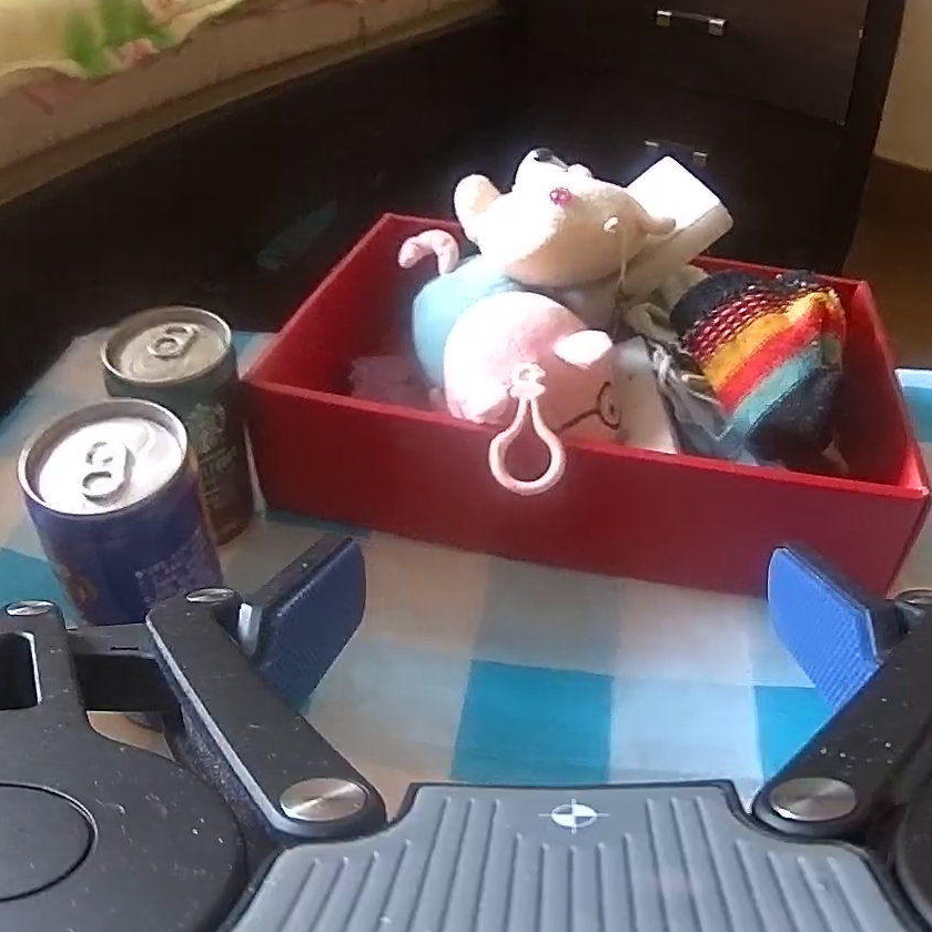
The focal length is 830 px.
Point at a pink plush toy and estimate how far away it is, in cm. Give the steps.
Position in the image: (522, 357)
Edges: (475, 421), (603, 332)
Apparent size = √((603 − 475)² + (421 − 332)²) = 156 px
Real size ≈ 5.8 cm
Distance from the camera = focal length × real size ÷ apparent size = 830 × 5.8 ÷ 156 = 30.9 cm
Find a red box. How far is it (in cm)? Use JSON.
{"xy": [331, 457], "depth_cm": 31.5}
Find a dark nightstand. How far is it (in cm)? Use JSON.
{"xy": [726, 47], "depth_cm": 98.6}
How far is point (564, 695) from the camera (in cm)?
28.2
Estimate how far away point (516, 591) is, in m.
0.32
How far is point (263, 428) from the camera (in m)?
0.31
